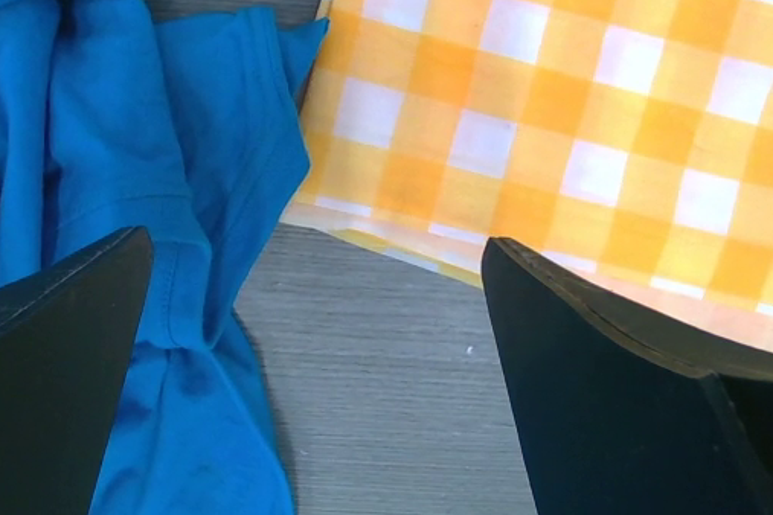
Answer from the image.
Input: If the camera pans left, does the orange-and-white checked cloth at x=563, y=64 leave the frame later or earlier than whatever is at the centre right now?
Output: earlier
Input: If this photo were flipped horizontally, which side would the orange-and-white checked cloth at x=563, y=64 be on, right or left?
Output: left
